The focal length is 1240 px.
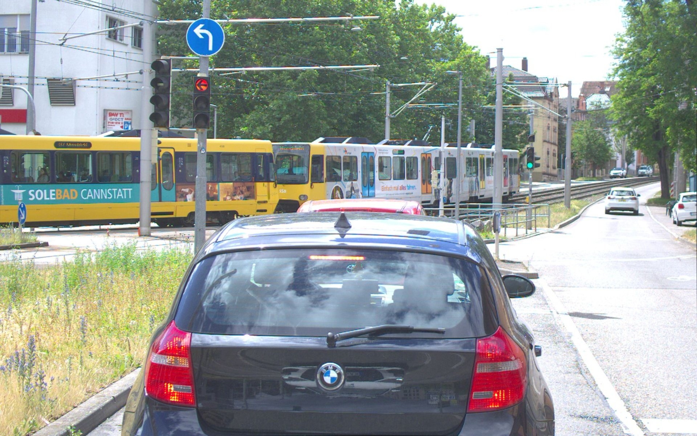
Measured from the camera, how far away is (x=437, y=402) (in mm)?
4359

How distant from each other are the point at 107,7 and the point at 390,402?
6670 centimetres

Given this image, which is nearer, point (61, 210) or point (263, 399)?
point (263, 399)

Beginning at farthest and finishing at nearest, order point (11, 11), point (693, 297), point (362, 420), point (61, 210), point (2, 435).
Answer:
point (11, 11)
point (61, 210)
point (693, 297)
point (2, 435)
point (362, 420)

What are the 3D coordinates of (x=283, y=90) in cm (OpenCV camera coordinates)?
(-365, -710, 7251)

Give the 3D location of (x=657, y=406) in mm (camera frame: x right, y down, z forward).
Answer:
(2311, 1418, 9223)

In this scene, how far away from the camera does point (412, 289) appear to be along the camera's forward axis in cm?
581

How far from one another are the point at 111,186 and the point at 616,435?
3851 cm

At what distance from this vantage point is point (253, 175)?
50368 millimetres

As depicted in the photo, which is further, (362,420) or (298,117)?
(298,117)

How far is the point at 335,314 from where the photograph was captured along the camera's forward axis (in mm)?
5028

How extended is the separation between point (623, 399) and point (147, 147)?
38.1m

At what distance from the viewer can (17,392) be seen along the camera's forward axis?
314 inches

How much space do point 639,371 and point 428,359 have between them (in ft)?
23.7

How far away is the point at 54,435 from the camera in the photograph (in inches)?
286

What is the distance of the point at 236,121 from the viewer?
75.2 m

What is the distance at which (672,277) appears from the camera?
76.0 feet

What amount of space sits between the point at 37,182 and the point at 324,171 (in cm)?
1371

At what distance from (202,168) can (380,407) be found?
43867mm

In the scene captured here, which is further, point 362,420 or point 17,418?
point 17,418

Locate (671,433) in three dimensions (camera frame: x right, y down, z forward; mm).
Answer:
(2126, 1428, 8130)

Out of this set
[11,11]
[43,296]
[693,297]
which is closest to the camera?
[43,296]

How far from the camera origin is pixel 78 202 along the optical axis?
44270 millimetres
